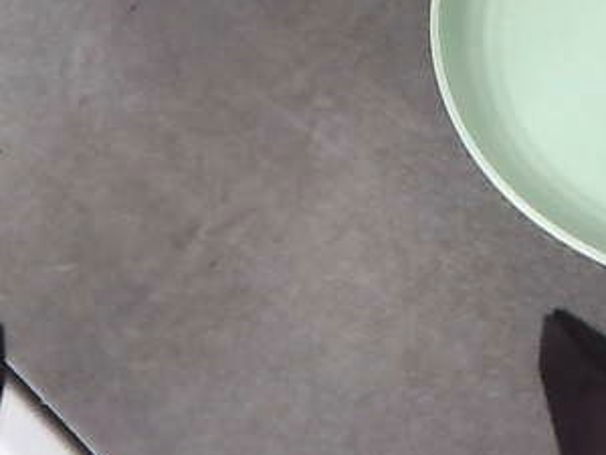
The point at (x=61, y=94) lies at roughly 0.396 m from the camera.
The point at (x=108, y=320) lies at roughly 0.360 m from the camera.
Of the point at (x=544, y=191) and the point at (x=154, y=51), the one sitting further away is the point at (x=154, y=51).
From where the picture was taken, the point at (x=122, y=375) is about 0.352 m away.
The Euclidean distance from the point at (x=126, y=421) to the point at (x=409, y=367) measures 0.108 m.
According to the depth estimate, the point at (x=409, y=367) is 0.322 m from the camera.
